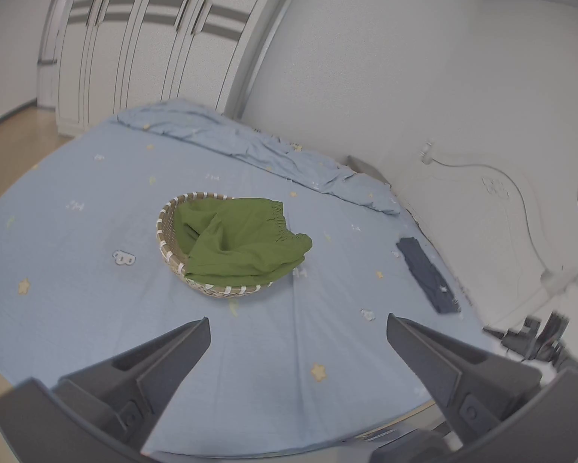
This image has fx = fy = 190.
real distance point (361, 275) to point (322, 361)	32.7 centimeters
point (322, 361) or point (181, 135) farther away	point (181, 135)
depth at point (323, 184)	93.2 centimeters
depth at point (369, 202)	103.9 centimeters
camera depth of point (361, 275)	60.4 centimeters
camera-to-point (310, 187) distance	90.5 centimeters
